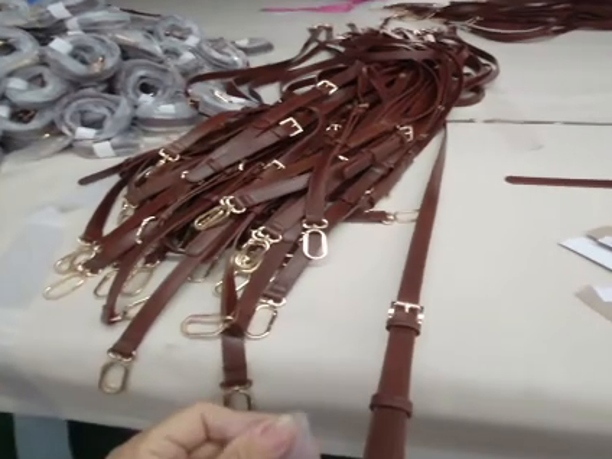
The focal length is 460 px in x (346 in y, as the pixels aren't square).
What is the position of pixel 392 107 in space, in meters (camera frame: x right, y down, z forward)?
(0.126, -0.238, 0.654)

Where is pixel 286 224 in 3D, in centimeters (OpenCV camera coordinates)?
(-2.0, -0.9, 48.2)

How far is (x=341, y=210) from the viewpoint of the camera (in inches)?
20.76

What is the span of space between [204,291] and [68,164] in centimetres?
35.8

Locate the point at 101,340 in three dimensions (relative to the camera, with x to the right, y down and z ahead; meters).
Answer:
(-0.175, 0.123, 0.417)

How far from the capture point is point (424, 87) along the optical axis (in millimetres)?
710

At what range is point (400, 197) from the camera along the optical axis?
1.872 feet

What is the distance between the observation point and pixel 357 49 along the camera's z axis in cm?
95.8

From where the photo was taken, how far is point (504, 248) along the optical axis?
49.0 cm

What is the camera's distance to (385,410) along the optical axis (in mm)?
290

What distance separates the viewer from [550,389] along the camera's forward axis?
0.385m

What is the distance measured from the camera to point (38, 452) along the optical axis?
0.508m

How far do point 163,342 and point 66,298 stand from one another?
120 millimetres

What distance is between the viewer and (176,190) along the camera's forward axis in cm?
51.7

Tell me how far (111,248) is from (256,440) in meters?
0.333
